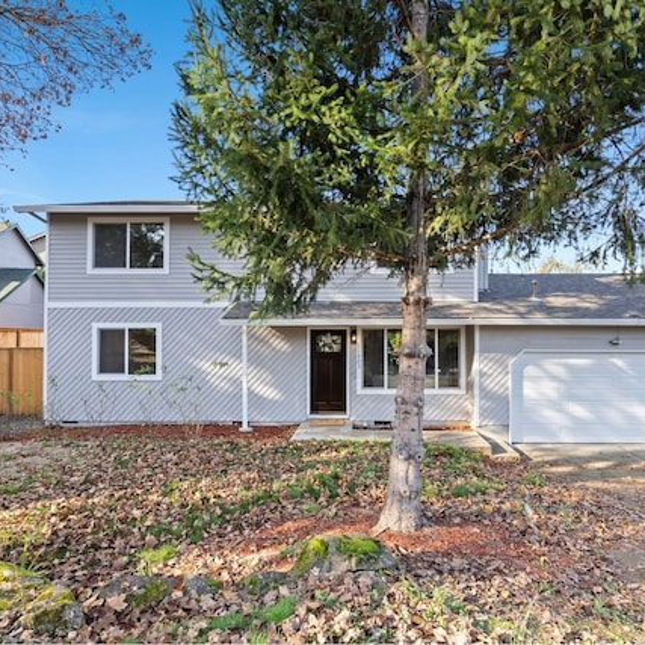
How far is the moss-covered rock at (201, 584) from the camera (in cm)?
353.1
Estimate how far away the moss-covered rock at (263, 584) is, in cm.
349.5
